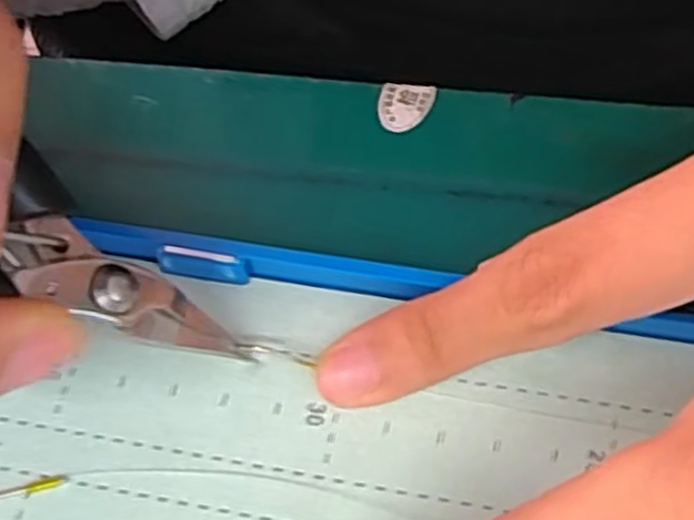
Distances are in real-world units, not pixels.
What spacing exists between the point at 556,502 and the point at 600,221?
1.86 inches

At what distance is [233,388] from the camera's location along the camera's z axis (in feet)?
0.496

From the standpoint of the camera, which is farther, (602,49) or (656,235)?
(602,49)

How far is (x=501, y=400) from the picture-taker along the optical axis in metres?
0.148

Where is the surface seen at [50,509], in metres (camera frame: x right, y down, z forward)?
(-0.052, 0.044, 0.143)

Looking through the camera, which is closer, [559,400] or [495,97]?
[559,400]

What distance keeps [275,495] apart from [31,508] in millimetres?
43

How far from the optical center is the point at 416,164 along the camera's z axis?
0.177 m

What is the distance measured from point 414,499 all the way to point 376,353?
0.086ft

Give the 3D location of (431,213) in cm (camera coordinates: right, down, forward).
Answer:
(1.8, -1.0, 17.1)

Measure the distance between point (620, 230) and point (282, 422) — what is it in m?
0.068

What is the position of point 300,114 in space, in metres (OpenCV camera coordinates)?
(-0.011, -0.033, 0.185)

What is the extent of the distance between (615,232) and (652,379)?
1.46 inches

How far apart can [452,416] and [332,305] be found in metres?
0.032

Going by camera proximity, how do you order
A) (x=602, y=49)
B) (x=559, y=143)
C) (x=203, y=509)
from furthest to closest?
1. (x=602, y=49)
2. (x=559, y=143)
3. (x=203, y=509)

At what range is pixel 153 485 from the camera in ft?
0.472

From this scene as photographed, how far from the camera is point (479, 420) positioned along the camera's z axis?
0.479 ft

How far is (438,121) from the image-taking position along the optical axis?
0.182m

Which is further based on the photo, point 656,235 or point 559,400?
point 559,400

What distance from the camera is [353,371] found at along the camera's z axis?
0.144 m

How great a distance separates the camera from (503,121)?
0.594ft

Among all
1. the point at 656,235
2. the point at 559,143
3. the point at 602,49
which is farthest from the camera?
the point at 602,49

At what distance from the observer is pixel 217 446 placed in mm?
147
